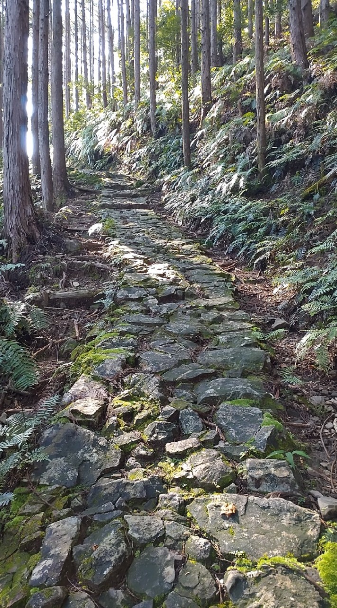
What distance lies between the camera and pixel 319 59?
30.3 ft

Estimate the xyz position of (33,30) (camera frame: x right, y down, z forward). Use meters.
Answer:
(-5.04, -10.20, 14.30)

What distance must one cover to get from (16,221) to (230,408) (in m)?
4.83

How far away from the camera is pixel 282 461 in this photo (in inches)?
89.4

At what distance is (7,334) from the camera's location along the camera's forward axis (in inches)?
153

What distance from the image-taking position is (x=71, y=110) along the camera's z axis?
3247cm

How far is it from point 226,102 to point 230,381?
1050 cm

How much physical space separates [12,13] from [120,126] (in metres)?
15.1

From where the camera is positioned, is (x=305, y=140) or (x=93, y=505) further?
(x=305, y=140)

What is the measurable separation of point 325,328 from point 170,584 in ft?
9.39

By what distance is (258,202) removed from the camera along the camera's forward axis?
762 centimetres

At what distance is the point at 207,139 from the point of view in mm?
11922

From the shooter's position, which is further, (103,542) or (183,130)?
(183,130)

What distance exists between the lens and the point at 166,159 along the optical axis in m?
14.0

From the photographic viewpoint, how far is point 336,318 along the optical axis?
4.01m

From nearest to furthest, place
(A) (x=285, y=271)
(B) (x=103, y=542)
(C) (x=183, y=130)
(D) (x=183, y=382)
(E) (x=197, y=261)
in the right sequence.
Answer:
(B) (x=103, y=542)
(D) (x=183, y=382)
(A) (x=285, y=271)
(E) (x=197, y=261)
(C) (x=183, y=130)

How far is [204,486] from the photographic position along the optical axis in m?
2.15

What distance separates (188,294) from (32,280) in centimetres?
228

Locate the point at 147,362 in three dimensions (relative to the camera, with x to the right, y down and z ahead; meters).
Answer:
(-0.19, 0.53, 3.48)

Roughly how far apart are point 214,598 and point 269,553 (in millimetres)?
318

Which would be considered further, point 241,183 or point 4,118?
point 241,183

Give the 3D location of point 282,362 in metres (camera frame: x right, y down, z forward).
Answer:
(1.16, 0.59, 3.89)

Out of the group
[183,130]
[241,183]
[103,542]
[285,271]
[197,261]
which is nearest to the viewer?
[103,542]
